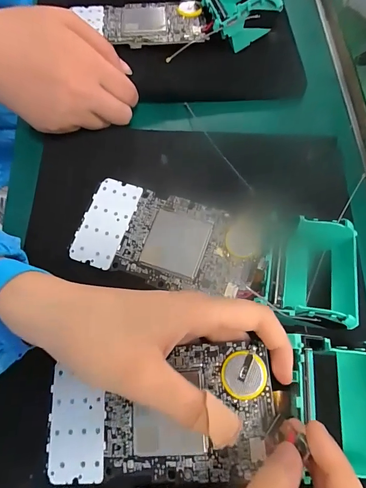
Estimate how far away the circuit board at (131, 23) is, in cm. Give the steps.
Edge pixels: (71, 8), (208, 26)
Physical size ≈ 12.9 cm
Size in pixels = √((208 - 71)² + (26 - 8)²) = 138 px
Focal length ≈ 320 px
Depth = focal length · physical size / size in pixels = 320 · 12.9 / 138 = 29.9 cm
